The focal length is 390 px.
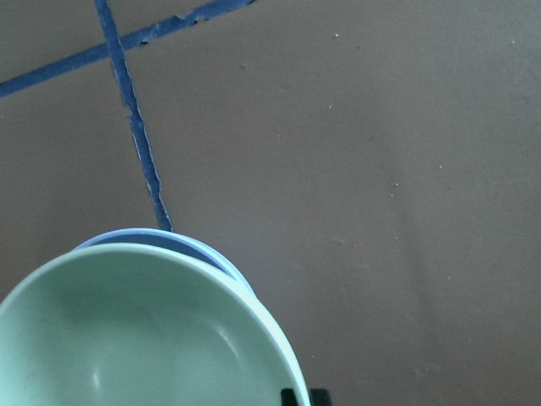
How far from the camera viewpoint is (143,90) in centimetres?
25.9

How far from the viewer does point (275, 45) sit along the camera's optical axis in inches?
9.68

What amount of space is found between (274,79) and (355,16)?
0.062 meters

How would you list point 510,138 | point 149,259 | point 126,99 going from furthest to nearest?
point 126,99, point 510,138, point 149,259

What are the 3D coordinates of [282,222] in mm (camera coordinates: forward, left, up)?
(251, -7, -13)

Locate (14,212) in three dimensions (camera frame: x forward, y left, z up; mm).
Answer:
(277, 183, -8)

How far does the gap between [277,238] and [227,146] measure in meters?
0.067

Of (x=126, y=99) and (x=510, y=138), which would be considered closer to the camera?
(x=510, y=138)

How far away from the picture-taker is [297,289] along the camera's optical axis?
25.1 cm

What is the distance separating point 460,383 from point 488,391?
0.66 inches

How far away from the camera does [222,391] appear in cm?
19.0

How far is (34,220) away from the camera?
27.5 centimetres

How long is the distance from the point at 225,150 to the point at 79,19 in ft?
0.445

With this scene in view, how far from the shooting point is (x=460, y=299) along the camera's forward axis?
0.780 feet

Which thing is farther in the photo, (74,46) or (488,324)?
(74,46)

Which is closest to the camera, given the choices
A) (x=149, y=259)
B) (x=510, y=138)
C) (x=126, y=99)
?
(x=149, y=259)

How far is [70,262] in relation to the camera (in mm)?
176

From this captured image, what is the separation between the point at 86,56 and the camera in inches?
10.39

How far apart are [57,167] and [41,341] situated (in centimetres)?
13.1

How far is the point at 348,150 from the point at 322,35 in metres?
0.073

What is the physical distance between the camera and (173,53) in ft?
0.838

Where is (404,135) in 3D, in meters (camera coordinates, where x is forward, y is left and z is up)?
(0.238, -0.081, 0.040)

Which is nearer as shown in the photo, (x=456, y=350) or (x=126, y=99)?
(x=456, y=350)
